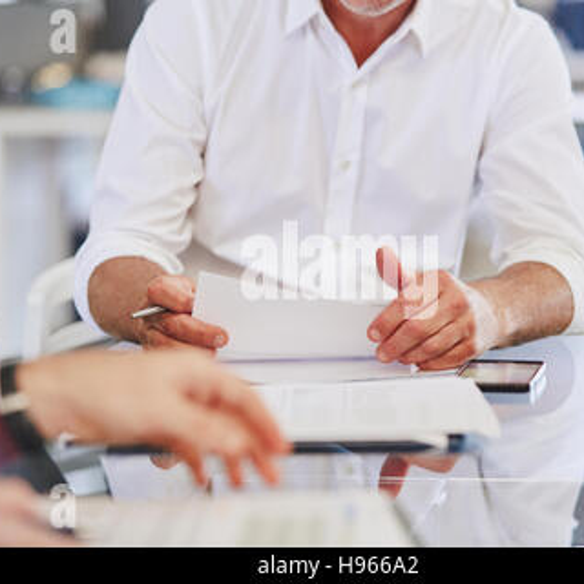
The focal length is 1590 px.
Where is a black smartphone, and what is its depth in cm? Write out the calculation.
Pixel: (506, 376)
Edge pixels: (458, 373), (544, 380)
Span in pixels = √((544 - 458)² + (380 - 373)²) = 86 px
Real span ≈ 8.1 cm
Depth = focal length · real span / span in pixels = 1590 · 8.1 / 86 = 149.8 cm
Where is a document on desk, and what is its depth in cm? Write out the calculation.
Pixel: (247, 521)
Edge pixels: (46, 506), (404, 521)
Span in pixels = √((404 - 46)² + (521 - 506)²) = 358 px
Real span ≈ 26.3 cm
Depth = focal length · real span / span in pixels = 1590 · 26.3 / 358 = 116.8 cm
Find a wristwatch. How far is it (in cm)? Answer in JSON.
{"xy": [11, 404], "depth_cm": 117.3}
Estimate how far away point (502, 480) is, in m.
1.234
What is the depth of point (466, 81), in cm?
203.2
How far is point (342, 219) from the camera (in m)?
2.046
